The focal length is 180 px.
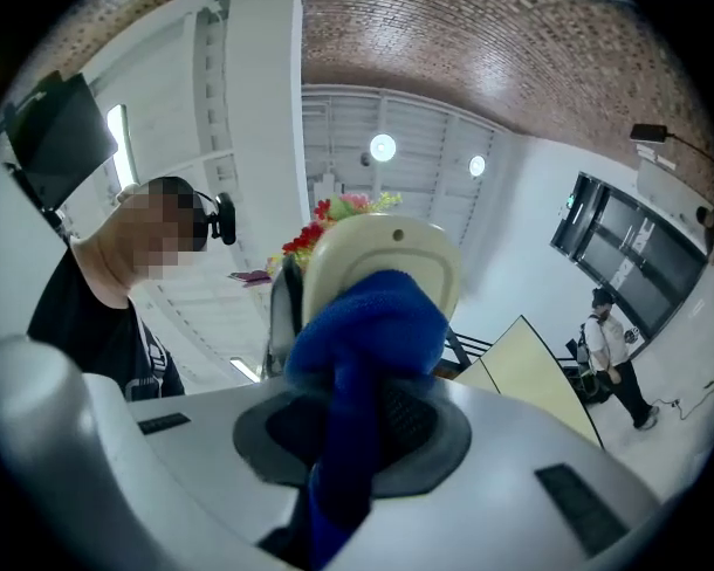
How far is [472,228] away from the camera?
5.448 metres

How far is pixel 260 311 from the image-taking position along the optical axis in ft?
7.071

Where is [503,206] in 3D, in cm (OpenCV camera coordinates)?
(445.2, -236.8, 415.4)

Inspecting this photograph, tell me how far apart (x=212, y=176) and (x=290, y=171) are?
828 millimetres

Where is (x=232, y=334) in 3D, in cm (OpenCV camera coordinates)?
(-207.1, 81.8, 253.1)

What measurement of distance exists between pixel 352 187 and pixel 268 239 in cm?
383.1

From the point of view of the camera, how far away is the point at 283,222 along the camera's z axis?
1.225 meters

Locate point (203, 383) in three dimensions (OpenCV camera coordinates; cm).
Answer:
(-397.1, 255.8, 335.8)

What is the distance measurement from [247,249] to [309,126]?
3.596 metres

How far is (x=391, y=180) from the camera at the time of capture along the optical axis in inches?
171.40

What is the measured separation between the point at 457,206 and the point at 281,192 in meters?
5.888

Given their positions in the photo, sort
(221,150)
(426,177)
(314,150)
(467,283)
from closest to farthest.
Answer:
1. (221,150)
2. (314,150)
3. (426,177)
4. (467,283)

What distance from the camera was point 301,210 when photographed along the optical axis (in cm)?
119.3

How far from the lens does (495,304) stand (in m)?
4.864

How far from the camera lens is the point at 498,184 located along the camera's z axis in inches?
157.88

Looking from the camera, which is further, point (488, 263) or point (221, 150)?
point (488, 263)

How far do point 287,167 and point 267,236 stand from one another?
543 mm

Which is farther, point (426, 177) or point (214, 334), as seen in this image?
point (426, 177)

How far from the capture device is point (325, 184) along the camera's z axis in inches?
162.31

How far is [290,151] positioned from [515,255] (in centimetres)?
590.9

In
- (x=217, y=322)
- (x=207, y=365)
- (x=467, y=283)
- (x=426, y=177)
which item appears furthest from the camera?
(x=467, y=283)

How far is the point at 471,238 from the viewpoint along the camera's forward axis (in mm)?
5565

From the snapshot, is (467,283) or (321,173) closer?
(321,173)
